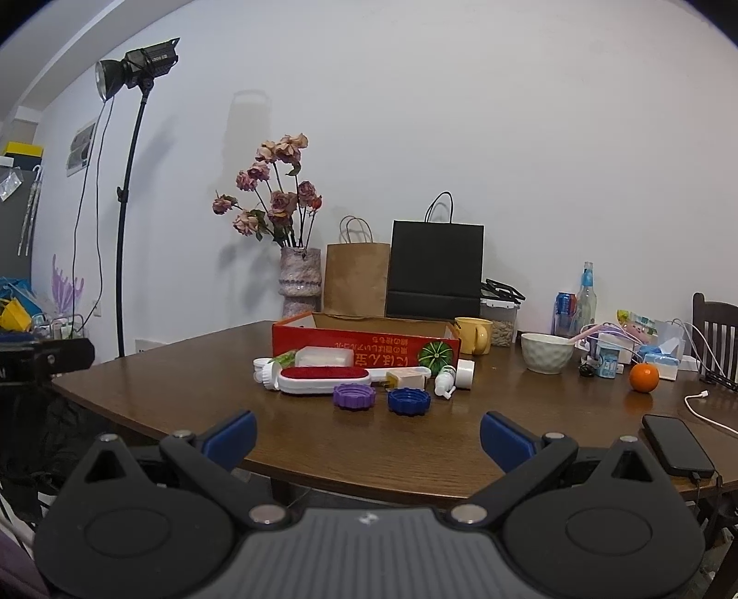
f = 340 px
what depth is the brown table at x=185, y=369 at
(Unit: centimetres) The estimated depth of the brown table at x=185, y=369 from the camera is 53.4 cm.
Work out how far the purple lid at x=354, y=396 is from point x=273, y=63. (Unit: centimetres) The straight-line distance between the purple lid at x=354, y=396 and point x=273, y=63 is 136.5 cm.
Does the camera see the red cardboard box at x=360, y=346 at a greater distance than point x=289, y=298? no
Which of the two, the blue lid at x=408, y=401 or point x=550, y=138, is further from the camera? Measured from the camera, the farther of the blue lid at x=408, y=401 and point x=550, y=138 is point x=550, y=138.
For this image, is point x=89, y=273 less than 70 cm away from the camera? no
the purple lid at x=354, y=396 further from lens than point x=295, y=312 no
